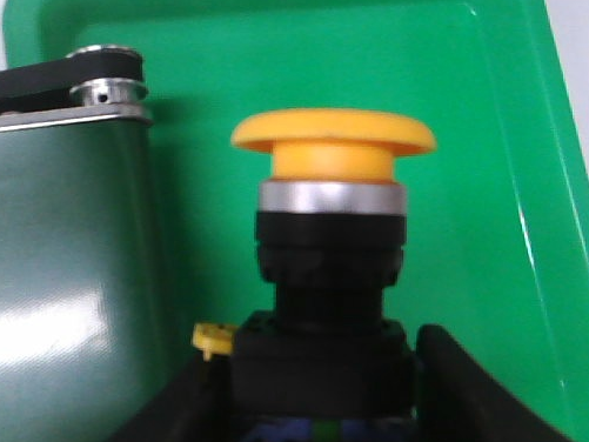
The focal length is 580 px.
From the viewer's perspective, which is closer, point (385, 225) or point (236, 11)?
point (385, 225)

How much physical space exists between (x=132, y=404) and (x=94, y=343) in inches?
0.94

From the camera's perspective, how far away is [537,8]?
0.299 meters

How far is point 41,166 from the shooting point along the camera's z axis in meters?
0.202

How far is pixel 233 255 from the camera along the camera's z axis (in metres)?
0.276

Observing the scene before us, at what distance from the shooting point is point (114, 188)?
0.679 feet

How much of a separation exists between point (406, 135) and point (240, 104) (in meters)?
0.204

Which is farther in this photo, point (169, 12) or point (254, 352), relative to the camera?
point (169, 12)

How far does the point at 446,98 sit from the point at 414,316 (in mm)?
119

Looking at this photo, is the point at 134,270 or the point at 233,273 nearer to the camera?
the point at 134,270

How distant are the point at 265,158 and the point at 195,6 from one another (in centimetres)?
8.0

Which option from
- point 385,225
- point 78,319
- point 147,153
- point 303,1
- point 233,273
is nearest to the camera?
point 385,225

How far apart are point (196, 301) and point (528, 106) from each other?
0.645ft

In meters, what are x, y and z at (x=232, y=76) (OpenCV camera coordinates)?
(-0.031, -0.072, 0.290)

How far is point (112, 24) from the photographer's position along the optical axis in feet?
0.908

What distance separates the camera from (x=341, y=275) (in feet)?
0.304

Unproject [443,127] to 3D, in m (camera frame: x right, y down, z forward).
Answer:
(0.080, -0.050, 0.308)

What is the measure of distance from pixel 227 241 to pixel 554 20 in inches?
8.86

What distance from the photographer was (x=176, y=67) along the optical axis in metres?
0.284

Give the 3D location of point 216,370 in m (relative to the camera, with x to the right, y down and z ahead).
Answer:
(-0.013, 0.025, 0.097)

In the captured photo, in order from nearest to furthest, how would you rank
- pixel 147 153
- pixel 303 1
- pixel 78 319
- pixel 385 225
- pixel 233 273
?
pixel 385 225
pixel 78 319
pixel 147 153
pixel 233 273
pixel 303 1

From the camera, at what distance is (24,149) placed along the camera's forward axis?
202 mm

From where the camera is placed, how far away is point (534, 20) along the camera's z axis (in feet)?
0.976
